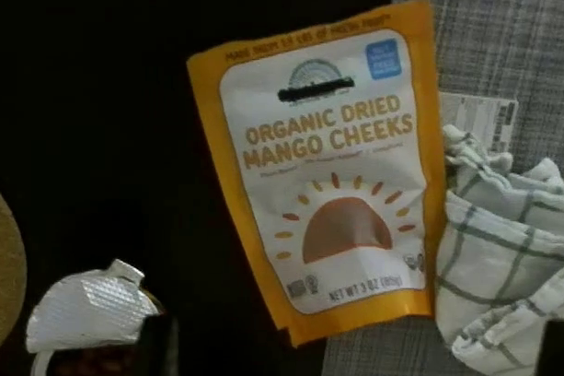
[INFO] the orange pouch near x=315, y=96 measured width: 135 millimeters.
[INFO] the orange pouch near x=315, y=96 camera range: 402 millimeters.
